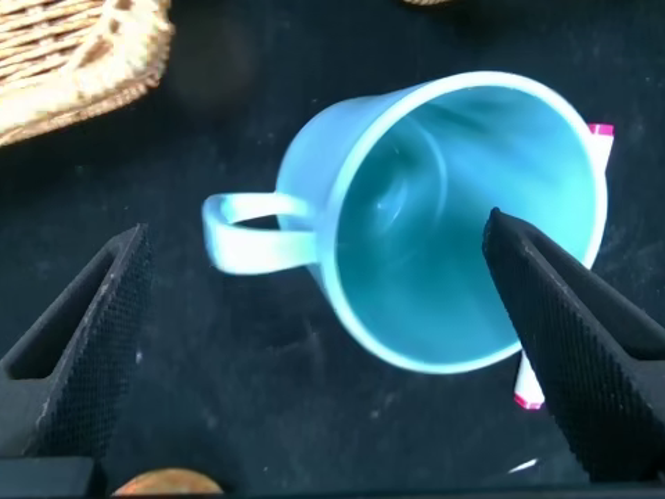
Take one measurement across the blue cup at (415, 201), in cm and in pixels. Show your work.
Physical span ≈ 6.9 cm
Edges: (346, 328), (488, 71)
Span in the image = √((488 − 346)² + (328 − 71)²) = 294 px
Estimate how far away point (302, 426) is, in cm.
22.5
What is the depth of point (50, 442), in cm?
6.8
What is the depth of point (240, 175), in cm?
18.9
